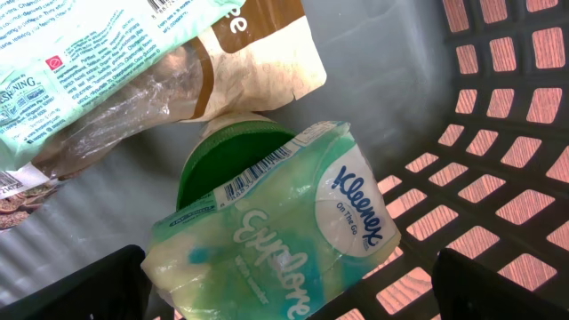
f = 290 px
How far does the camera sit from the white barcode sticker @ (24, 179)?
about 0.136 meters
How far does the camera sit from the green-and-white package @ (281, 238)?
about 0.083 meters
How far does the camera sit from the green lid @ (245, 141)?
about 0.107 meters
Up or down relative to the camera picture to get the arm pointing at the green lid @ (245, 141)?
up
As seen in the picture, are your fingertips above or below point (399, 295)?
above
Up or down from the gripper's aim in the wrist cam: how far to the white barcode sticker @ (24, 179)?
up: 0.005 meters
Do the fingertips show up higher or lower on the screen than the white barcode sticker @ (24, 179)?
lower
